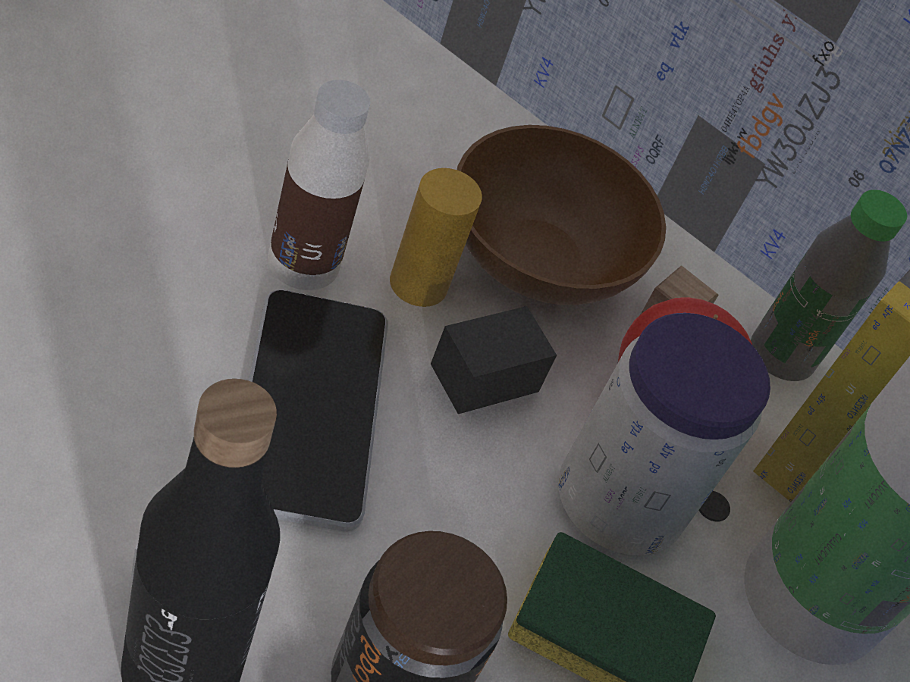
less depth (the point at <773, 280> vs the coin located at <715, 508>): The coin located at <715, 508>.
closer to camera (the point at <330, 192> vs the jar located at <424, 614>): The jar located at <424, 614>.
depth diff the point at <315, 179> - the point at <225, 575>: 8.8 inches.
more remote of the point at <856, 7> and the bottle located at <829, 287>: The point at <856, 7>.
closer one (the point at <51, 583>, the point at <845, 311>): The point at <51, 583>.
